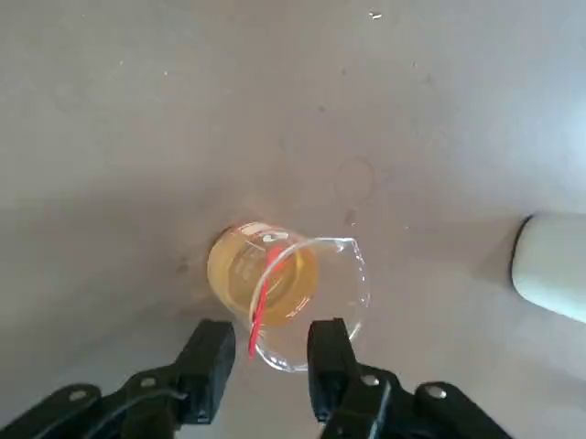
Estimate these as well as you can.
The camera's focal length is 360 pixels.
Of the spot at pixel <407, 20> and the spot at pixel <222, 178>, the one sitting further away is the spot at pixel <407, 20>.
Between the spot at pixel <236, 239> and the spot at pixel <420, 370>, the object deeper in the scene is the spot at pixel <420, 370>.
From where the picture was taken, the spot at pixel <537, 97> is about 42.4 cm away.
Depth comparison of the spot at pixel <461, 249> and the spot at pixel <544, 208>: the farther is the spot at pixel <544, 208>.
